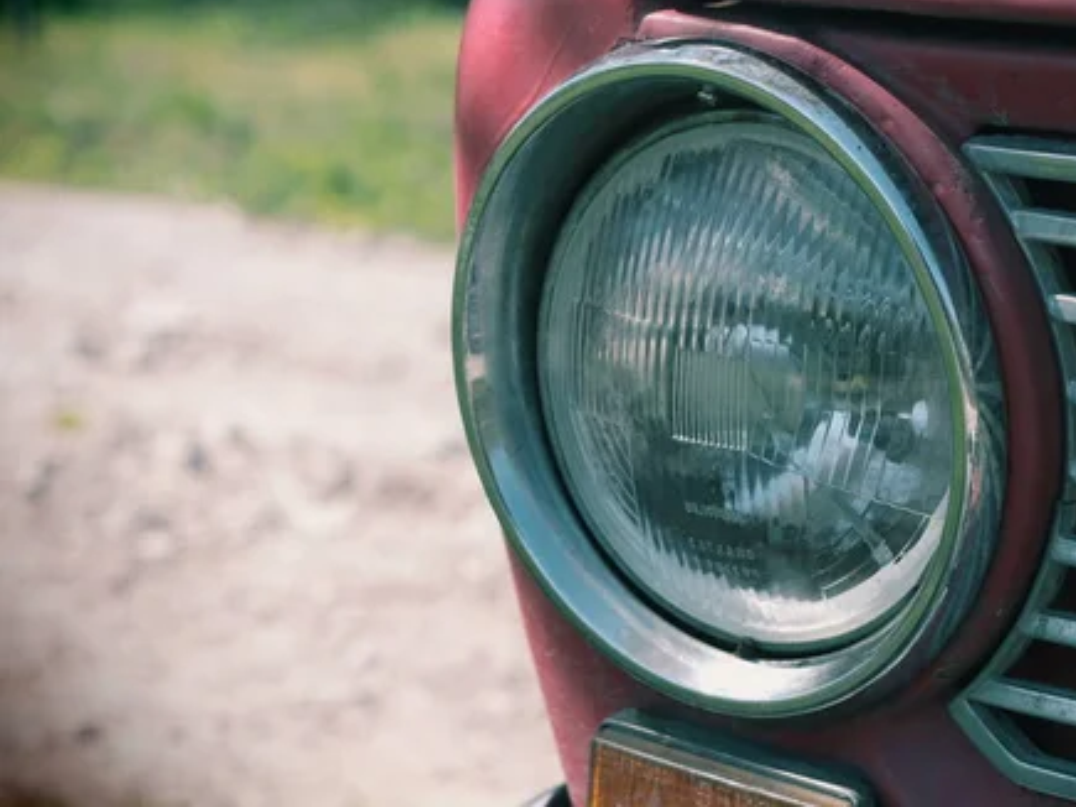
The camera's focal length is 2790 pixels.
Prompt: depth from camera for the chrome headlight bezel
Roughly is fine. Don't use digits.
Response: Ninety-four centimetres.

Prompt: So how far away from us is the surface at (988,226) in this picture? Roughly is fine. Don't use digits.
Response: Eighty-four centimetres.

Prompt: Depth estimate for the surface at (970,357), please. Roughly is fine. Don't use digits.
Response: Eighty-three centimetres.

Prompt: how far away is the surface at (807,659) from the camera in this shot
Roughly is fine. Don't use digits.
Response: Ninety centimetres.

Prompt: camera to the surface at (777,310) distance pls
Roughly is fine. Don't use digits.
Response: Eighty-eight centimetres.

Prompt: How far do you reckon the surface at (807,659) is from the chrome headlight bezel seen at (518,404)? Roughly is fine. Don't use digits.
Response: Thirteen centimetres.

